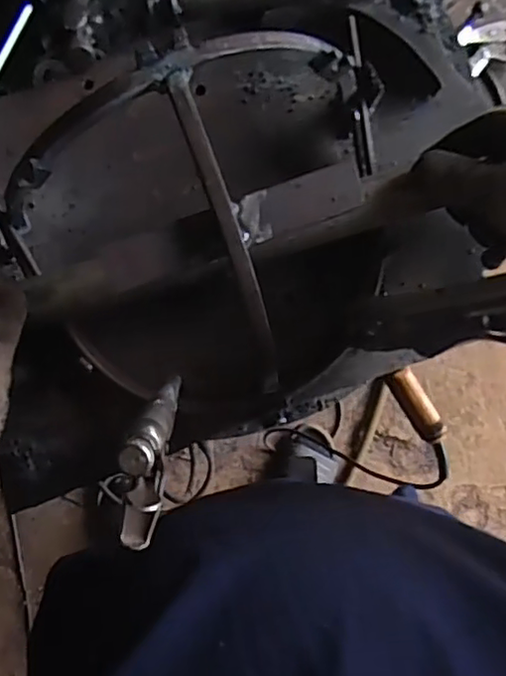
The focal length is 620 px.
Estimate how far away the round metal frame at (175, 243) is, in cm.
36.6
